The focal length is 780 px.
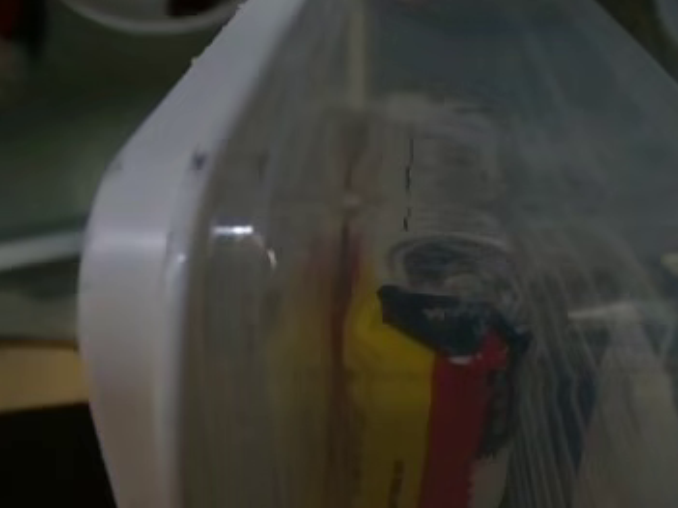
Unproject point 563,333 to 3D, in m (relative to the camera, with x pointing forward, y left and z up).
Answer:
(0.061, -0.018, -0.006)

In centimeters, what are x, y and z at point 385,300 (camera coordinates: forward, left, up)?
(6.5, -0.4, -0.4)

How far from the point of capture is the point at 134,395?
0.057 meters

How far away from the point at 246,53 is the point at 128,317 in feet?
0.106

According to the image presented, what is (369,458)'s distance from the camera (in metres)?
0.064

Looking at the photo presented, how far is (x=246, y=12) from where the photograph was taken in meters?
0.091

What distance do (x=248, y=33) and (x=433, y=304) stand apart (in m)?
0.038

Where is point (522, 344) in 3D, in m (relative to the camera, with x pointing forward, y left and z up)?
(0.061, -0.014, -0.007)

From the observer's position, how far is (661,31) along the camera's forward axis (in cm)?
38.4

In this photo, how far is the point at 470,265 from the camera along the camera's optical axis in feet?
0.215

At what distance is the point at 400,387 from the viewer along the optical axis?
63mm

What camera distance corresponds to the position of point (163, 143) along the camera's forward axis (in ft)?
0.209

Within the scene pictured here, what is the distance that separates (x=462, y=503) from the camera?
6.4cm

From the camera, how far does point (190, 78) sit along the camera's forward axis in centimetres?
7.4

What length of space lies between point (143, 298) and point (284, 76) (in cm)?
3.0
